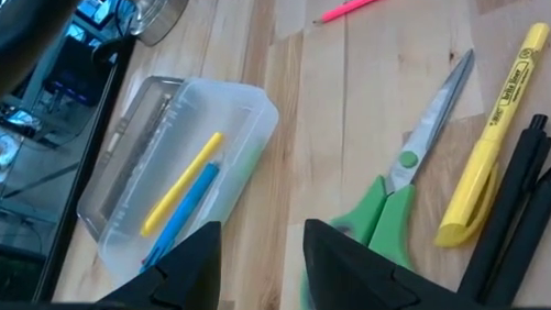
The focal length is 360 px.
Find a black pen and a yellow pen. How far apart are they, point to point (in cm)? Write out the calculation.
Black pen: pixel (536, 214), depth ≈ 16.6 cm
Yellow pen: pixel (473, 198), depth ≈ 18.5 cm
Gap in the image plane ≈ 1.8 cm
Depth gap = 18.5 - 16.6 = 1.9 cm
Distance = √(gap in the image plane² + depth gap²) = √(1.8² + 1.9²) = 2.6 cm
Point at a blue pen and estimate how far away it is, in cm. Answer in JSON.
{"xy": [184, 207], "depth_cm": 34.5}
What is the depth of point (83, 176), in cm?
58.0
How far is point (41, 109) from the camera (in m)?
3.447
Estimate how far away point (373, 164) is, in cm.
24.3
